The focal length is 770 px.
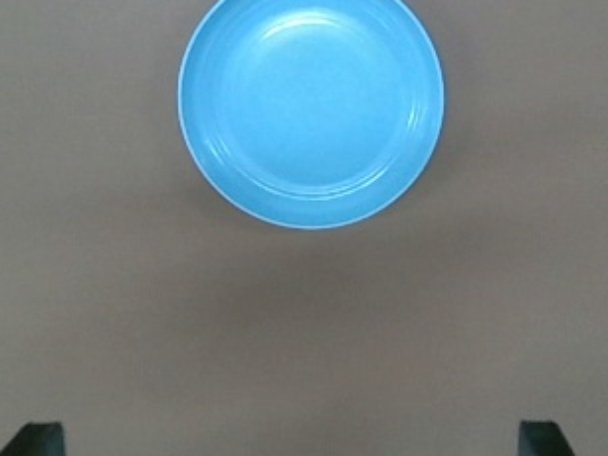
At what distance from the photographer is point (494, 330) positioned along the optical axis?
2.116ft

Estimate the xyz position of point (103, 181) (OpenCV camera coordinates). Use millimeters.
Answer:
(-157, -37, 611)

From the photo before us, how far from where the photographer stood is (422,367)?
0.66m

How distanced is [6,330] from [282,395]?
232 mm

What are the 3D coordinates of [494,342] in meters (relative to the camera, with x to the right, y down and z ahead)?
(0.159, 0.095, 0.648)

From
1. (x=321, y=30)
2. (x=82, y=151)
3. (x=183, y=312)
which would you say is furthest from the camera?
(x=183, y=312)

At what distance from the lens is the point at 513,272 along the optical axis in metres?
0.63

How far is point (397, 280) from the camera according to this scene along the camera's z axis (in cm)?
63.3

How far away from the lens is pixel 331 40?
0.57 m

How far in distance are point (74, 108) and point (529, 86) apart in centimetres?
35.3

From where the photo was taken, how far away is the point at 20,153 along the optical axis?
60.5 centimetres

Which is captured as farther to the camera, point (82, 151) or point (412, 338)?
point (412, 338)

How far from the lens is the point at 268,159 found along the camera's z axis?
594 millimetres

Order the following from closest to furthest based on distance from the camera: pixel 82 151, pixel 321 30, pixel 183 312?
pixel 321 30 < pixel 82 151 < pixel 183 312

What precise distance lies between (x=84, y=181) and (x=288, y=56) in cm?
18.9

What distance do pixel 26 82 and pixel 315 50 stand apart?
8.76 inches

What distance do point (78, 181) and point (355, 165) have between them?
218mm

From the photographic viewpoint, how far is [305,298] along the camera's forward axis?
0.64m

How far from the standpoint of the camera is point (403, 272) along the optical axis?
0.63 meters

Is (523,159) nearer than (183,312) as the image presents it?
Yes

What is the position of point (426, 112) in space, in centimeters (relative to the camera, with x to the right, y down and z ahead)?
(9.3, -8.8, 57.3)

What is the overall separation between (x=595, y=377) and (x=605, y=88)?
0.813 feet

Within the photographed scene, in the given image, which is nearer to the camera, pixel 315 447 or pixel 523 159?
pixel 523 159
